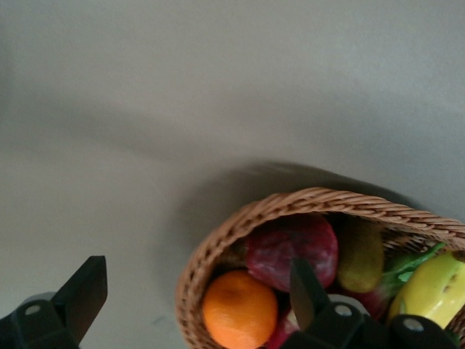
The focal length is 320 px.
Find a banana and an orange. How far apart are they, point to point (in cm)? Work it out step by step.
Banana: at (442, 283), depth ≈ 25.4 cm
Orange: at (240, 304), depth ≈ 29.2 cm
Offset in the image plane ≈ 16.4 cm
Depth offset = 29.2 − 25.4 = 3.8 cm
Total distance = √(offset in the image plane² + depth offset²) = √(16.4² + 3.8²) = 16.8 cm
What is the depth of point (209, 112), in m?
0.297
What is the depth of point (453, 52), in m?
0.283
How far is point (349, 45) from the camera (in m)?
0.279
